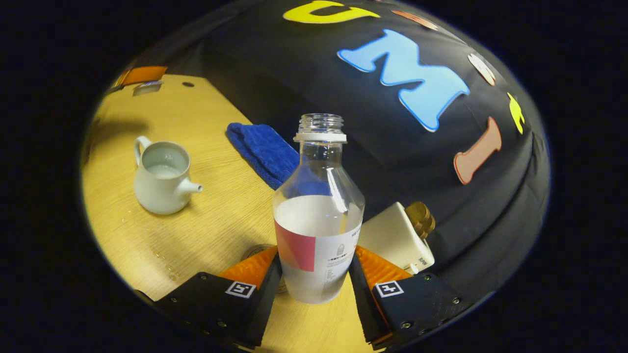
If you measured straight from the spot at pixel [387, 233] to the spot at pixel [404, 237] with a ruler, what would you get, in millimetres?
approximately 51mm
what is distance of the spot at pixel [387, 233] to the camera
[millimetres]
approximately 277mm
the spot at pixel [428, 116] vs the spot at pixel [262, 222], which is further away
the spot at pixel [428, 116]
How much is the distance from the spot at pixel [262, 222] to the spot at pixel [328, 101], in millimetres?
approximately 343mm
